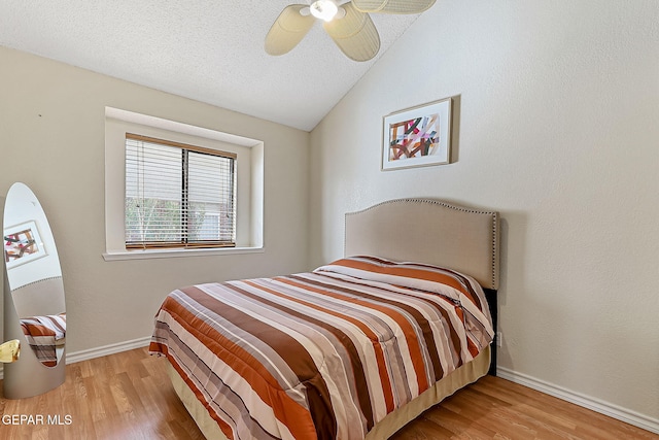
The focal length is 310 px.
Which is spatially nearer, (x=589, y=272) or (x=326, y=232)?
(x=589, y=272)

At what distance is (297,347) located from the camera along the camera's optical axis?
3.83ft

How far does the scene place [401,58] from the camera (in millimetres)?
2854

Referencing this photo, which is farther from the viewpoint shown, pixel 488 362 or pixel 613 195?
pixel 488 362

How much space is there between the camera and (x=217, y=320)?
1.47 m

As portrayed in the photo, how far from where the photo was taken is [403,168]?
9.18ft

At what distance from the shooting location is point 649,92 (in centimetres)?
170

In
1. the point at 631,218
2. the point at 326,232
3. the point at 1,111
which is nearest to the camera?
the point at 631,218

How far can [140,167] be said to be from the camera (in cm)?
290

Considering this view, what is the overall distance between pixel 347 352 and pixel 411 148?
2.00 meters

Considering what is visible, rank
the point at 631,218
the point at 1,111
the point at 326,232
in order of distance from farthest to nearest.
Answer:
1. the point at 326,232
2. the point at 1,111
3. the point at 631,218

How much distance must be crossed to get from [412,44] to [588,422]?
3005 millimetres

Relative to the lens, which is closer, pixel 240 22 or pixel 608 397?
pixel 608 397

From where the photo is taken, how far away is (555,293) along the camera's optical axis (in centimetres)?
202

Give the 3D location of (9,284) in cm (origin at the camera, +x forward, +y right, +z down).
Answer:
(190, -198, 40)

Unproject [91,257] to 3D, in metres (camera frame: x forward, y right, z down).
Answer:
(2.42, -1.88, 0.29)

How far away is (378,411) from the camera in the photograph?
1290mm

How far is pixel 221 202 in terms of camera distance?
3.50m

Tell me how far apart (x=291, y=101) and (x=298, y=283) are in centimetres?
206

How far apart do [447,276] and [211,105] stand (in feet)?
8.74

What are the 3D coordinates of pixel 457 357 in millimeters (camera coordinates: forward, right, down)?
(1745, 728, 778)

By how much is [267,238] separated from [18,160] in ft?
6.90

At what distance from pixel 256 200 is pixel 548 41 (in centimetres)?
294
